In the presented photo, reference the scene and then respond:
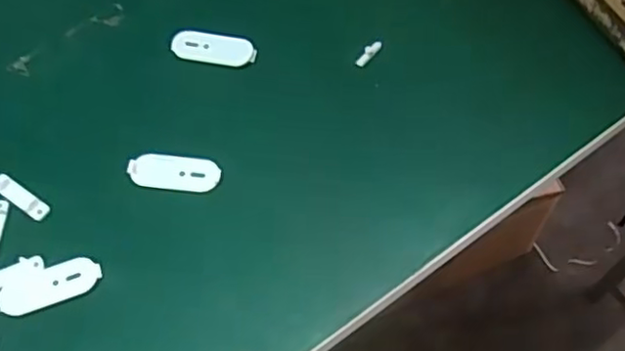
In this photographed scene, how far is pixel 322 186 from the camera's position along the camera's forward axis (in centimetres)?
35.9

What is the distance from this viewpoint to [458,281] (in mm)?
1078

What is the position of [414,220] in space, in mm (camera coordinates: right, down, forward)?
(57, 25, 345)

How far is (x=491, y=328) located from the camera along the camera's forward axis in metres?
1.075

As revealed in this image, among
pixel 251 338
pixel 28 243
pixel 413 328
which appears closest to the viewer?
pixel 251 338

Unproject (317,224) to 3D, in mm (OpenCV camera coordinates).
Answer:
(4, 28, 349)

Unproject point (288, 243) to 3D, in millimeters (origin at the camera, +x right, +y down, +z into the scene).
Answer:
(-12, 38, 346)

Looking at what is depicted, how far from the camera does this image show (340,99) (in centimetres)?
38.0

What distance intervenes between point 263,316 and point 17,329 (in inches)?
4.84

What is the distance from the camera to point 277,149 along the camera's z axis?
368 millimetres

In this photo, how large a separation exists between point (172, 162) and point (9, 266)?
99 millimetres

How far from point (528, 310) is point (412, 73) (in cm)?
81.4

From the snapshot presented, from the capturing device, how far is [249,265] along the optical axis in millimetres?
341

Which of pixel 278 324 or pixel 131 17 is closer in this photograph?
pixel 278 324

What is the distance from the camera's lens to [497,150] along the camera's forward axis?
13.97 inches

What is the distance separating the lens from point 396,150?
36.5cm

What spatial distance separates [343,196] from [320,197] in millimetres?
13

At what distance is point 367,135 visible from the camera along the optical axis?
1.214 feet

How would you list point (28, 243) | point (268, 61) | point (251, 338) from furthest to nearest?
point (268, 61) → point (28, 243) → point (251, 338)

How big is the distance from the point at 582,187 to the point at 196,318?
3.207 feet

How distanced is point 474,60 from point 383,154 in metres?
0.086

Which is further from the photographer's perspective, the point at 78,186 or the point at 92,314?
the point at 78,186
